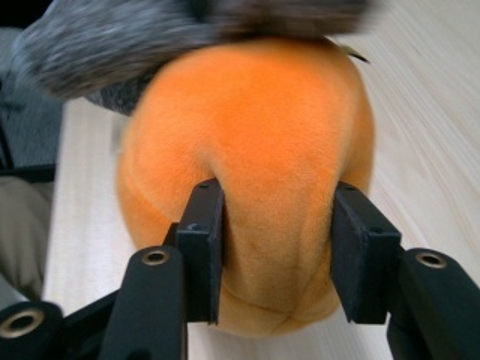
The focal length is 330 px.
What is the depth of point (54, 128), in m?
1.116
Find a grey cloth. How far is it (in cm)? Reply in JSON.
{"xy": [92, 51], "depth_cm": 13.0}
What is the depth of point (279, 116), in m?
0.105
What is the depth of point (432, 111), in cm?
28.7
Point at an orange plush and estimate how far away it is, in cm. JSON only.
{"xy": [254, 114], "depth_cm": 11.0}
